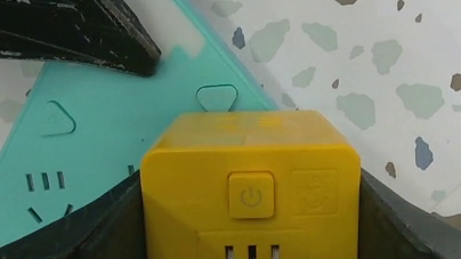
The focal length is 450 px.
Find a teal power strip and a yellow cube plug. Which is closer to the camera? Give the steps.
Teal power strip: at (85, 128), depth ≈ 17.8 cm
Yellow cube plug: at (250, 193), depth ≈ 11.7 cm
Comparison: 11.7 < 17.8
Closer: yellow cube plug
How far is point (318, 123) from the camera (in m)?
0.149
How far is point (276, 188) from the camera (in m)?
0.119
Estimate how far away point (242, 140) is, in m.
0.126
